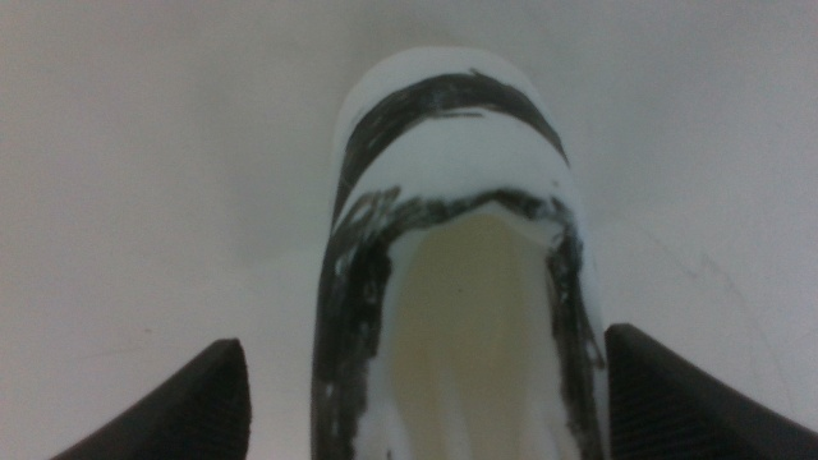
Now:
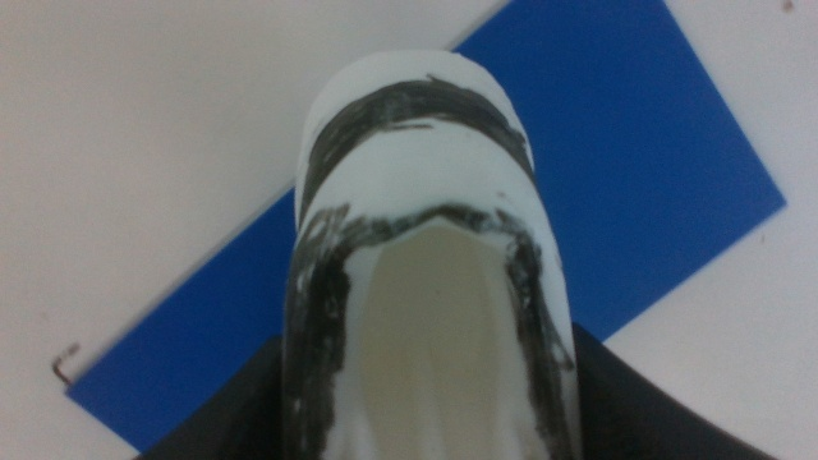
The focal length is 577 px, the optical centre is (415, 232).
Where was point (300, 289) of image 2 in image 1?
on the gripper
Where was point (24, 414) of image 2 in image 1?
out of view
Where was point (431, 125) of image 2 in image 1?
moved
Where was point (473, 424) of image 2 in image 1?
moved
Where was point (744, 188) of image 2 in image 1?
out of view
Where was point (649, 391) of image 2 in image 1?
on the gripper
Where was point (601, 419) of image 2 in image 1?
on the gripper
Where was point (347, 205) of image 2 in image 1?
moved
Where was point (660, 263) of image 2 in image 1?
out of view
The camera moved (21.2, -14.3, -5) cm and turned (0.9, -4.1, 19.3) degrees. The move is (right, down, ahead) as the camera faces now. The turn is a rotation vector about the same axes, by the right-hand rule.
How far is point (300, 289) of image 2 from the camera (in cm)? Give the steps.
Match in image 1: it moves with the camera, so can't triangulate
Estimated depth ≈ 8.6 cm
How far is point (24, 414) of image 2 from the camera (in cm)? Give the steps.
Match in image 1: out of view, so can't triangulate
Estimated depth ≈ 16.2 cm
